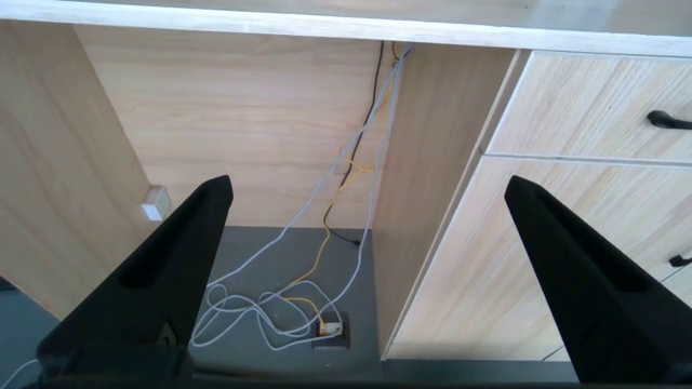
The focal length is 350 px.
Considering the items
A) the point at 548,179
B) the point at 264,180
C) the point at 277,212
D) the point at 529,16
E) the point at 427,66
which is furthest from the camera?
the point at 277,212

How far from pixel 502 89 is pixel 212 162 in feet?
2.980

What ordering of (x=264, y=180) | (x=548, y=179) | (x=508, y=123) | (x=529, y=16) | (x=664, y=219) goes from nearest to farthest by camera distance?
(x=529, y=16), (x=508, y=123), (x=548, y=179), (x=664, y=219), (x=264, y=180)

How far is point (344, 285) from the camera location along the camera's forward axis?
1.184m

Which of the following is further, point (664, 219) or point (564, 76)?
point (664, 219)

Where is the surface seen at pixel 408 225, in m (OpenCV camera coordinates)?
(0.124, 0.049, 0.762)

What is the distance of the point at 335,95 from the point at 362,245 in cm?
55.4

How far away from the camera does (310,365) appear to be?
3.411 ft

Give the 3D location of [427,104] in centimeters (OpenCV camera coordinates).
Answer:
(13.8, -17.1, 64.3)

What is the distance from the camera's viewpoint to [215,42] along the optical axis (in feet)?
2.698

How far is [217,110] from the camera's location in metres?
0.953

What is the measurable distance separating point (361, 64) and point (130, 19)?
0.621 metres

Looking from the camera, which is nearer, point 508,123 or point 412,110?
point 508,123

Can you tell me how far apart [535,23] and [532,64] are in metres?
0.034

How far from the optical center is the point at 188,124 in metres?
0.987

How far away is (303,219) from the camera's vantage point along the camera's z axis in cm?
128.2

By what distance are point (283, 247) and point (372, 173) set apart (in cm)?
41.0

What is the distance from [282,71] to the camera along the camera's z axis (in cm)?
87.2

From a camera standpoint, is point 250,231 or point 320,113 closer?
point 320,113

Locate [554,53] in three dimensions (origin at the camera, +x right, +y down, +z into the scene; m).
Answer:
(0.180, -0.130, 0.322)

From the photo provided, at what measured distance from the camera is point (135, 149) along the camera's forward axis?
1.054 m

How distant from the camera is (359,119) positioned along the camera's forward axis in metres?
0.968

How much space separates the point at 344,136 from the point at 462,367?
0.690 meters
